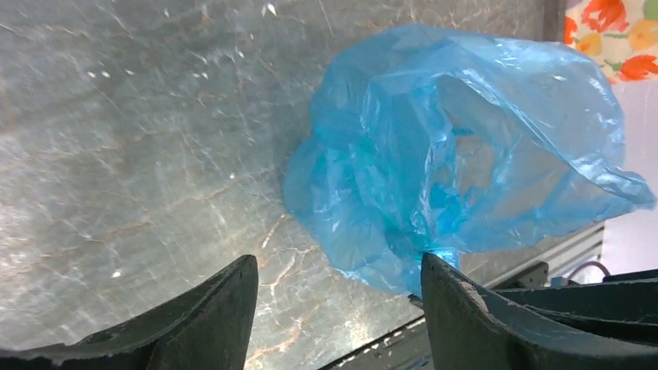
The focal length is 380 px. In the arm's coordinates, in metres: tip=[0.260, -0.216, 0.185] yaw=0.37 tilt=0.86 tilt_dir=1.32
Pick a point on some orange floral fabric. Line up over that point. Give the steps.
Orange floral fabric: at (645, 37)
Spot straight below the gripper: (211, 197)
Error right in the picture: about 0.409 m
Error up in the picture: about 0.139 m
Picture right, in the arm's axes = (cos(yaw), sin(yaw)) = (cos(0.37), sin(0.37)) = (0.932, 0.362)
Picture up, in the arm's axes = (-sin(yaw), cos(yaw)) = (-0.362, 0.932)
Move = error right * picture right + error up * picture up = 0.409 * (0.932, 0.362) + 0.139 * (-0.362, 0.932) = (0.331, 0.278) m
New position = tip + move = (0.260, -0.216) + (0.331, 0.278) = (0.591, 0.062) m
Distance to move = sqrt(0.331^2 + 0.278^2) = 0.432 m
Already lined up (within 0.02 m)? 0.432 >= 0.02, so no
